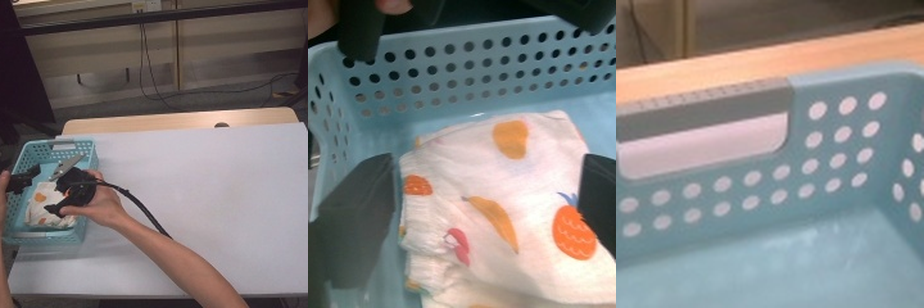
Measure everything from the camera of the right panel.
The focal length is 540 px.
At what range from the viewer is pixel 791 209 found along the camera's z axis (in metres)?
0.28

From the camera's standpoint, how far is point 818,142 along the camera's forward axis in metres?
0.26

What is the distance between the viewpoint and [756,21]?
1.89 metres

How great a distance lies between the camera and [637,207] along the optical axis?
0.24 meters

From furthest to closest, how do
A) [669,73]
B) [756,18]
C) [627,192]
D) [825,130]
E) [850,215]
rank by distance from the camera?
[756,18] > [669,73] > [850,215] > [825,130] > [627,192]

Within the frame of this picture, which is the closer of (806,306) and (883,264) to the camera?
(806,306)

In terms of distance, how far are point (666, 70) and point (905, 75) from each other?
230 mm

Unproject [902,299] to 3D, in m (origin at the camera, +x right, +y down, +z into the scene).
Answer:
(0.060, 0.068, 0.259)

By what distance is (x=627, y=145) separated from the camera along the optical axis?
326 millimetres

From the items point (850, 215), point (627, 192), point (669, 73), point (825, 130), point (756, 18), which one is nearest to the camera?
point (627, 192)

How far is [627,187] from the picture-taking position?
23.1 cm

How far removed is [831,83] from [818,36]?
1647 millimetres

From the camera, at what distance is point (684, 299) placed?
9.54 inches

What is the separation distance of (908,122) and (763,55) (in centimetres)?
22.2

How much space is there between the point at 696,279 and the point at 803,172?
7.3 centimetres

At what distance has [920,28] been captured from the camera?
0.54 metres

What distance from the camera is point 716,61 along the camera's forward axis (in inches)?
17.91

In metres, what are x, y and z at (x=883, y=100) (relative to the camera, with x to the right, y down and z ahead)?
(0.051, -0.024, 0.264)

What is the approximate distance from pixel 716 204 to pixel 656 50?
1.49m

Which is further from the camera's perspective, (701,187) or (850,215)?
(850,215)

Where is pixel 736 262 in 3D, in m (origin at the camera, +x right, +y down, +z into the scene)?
(-0.017, 0.053, 0.263)

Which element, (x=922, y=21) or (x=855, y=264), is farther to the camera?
(x=922, y=21)

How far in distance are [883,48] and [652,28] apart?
50.97 inches
